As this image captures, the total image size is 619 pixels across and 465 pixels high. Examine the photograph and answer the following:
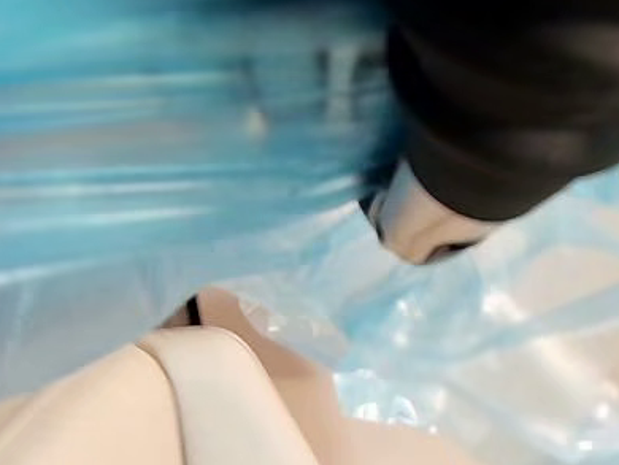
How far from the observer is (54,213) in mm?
127

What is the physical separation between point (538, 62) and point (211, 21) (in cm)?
6.8

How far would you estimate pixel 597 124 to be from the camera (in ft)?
0.270

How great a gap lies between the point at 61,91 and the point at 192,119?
0.089 feet

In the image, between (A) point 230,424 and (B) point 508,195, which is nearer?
(B) point 508,195

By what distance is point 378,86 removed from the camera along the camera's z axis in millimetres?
116

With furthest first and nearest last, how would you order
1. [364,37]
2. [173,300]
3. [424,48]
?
[173,300] > [364,37] > [424,48]

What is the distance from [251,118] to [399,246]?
52mm

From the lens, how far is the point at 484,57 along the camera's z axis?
0.073 meters

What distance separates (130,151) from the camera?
0.119 metres

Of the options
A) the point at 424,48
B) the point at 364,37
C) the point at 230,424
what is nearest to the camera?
the point at 424,48

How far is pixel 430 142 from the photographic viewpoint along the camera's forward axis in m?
0.095

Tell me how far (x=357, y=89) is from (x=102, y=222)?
0.075 meters

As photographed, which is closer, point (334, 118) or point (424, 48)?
point (424, 48)

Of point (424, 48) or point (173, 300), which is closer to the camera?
point (424, 48)

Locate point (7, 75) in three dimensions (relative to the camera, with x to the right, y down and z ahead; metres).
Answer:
(-0.062, -0.033, 0.104)

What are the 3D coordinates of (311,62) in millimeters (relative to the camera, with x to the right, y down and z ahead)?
(1, -40, 111)

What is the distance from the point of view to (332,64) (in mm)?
112

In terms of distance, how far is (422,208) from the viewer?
11.4cm

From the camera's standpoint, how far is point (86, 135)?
0.375ft

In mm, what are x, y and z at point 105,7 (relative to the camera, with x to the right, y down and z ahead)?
(-41, -46, 100)

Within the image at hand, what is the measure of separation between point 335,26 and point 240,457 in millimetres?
891

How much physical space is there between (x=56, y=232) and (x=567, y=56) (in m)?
0.124
